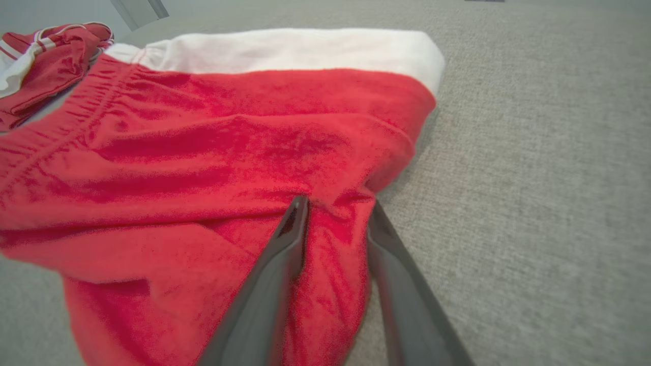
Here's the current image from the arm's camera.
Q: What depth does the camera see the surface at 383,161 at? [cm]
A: 9.7 centimeters
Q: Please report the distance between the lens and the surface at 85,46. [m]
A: 0.266 meters
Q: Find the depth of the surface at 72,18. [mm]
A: 682 millimeters
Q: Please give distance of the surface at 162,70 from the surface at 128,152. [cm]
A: 4.6 centimeters
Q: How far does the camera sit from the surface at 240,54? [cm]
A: 12.3 centimeters
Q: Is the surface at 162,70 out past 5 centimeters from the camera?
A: yes
